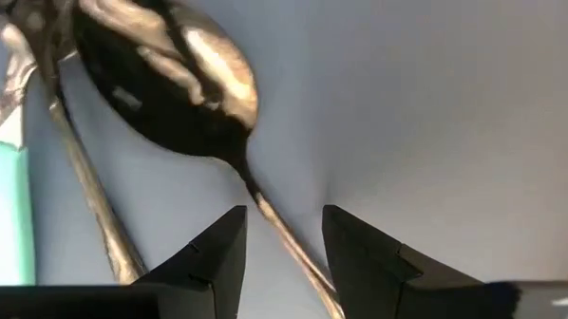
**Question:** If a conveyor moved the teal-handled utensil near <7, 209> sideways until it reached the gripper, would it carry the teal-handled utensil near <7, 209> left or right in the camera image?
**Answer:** right

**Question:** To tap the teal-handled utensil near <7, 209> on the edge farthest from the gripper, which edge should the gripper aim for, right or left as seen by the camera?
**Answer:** left

